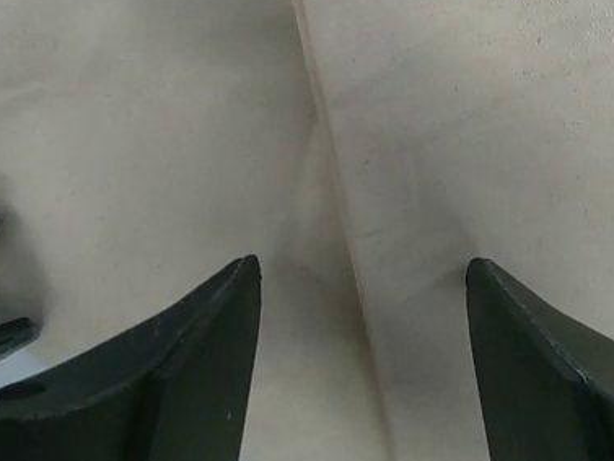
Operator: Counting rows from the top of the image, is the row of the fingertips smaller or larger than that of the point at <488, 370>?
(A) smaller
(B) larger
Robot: A
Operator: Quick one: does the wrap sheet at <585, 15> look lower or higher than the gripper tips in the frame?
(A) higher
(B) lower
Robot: A
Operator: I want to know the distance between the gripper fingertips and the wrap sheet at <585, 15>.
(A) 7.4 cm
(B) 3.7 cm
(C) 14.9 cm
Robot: A
